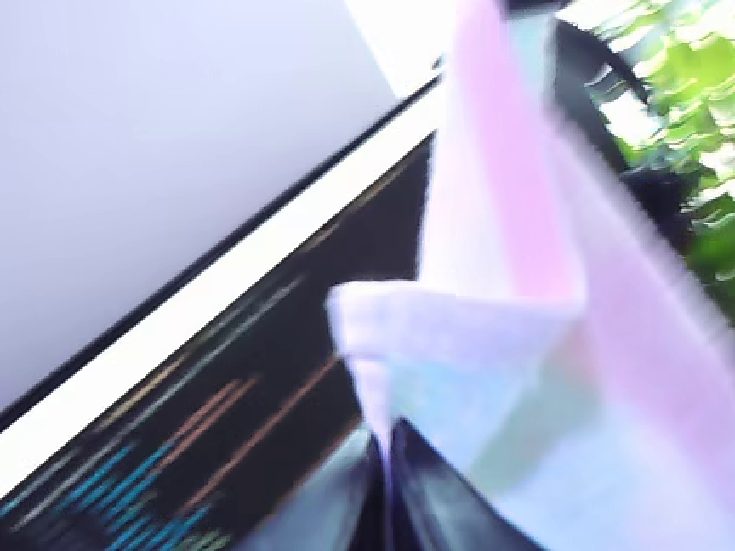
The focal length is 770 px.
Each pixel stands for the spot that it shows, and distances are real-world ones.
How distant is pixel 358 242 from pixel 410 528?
30.5 cm

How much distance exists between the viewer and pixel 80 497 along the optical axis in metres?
0.306

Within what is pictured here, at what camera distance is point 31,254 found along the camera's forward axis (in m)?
0.349

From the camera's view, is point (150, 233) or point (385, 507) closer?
point (385, 507)

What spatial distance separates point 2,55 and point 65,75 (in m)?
0.029

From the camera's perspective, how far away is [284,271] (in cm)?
37.8

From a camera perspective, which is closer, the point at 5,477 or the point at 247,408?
the point at 5,477

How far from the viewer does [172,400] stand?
0.334 m

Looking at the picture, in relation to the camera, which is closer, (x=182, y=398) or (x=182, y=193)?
(x=182, y=398)

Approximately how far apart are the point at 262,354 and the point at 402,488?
10.29 inches

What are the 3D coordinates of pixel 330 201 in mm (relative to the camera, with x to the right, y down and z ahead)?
(-19, -39, 403)

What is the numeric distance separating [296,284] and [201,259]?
0.048m

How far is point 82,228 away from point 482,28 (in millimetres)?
241

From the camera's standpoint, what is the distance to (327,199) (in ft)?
1.323

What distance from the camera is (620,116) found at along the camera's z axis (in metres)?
0.501

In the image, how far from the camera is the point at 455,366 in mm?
138

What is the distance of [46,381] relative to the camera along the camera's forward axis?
315mm

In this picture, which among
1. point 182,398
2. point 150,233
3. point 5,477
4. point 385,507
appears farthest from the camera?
point 150,233

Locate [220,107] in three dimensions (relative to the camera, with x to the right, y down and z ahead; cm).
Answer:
(-8.2, -9.3, 42.6)

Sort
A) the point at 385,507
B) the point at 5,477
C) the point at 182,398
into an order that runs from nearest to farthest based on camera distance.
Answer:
the point at 385,507
the point at 5,477
the point at 182,398

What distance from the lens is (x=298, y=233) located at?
15.28 inches

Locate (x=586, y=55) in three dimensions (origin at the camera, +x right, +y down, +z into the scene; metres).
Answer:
(0.135, -0.136, 0.480)
